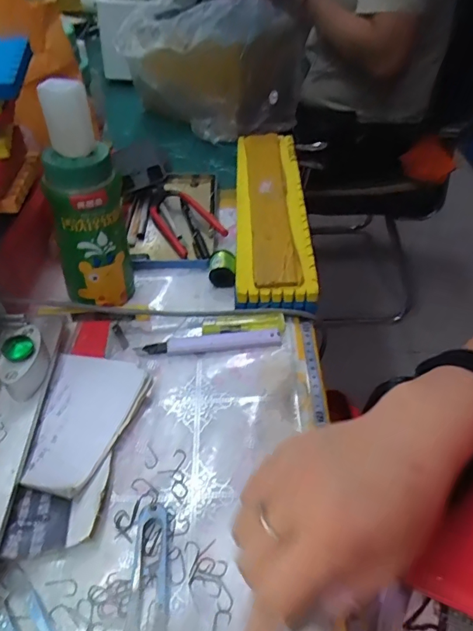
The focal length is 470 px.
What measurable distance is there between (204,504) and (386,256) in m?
1.472

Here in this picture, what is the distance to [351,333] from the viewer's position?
1.688 meters

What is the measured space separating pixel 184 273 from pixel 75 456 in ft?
0.756

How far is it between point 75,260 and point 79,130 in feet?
0.374

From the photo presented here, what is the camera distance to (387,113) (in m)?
1.156

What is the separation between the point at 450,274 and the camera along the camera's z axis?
138.0cm

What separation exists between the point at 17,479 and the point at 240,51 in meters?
0.566

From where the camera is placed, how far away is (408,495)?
0.728 ft

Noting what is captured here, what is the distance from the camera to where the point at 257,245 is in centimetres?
48.4

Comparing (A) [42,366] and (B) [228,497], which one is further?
(A) [42,366]

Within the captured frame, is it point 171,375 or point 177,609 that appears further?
point 171,375

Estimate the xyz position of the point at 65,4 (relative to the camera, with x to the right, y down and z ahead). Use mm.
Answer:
(-411, -746, 1125)

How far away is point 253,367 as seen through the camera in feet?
1.346

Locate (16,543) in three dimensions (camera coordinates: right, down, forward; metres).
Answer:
(-0.140, 0.145, 0.298)

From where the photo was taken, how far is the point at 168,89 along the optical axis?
0.683m

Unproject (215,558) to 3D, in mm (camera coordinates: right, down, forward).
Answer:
(-13, 157, 301)

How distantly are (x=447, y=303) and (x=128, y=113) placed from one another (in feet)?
3.700

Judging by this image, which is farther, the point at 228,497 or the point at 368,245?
the point at 368,245

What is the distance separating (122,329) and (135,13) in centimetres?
55.7

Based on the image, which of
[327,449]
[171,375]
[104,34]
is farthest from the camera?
[104,34]

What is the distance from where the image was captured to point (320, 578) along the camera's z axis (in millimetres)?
212

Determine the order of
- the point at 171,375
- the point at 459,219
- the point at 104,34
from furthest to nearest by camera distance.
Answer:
the point at 459,219
the point at 104,34
the point at 171,375

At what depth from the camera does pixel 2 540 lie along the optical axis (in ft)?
0.966
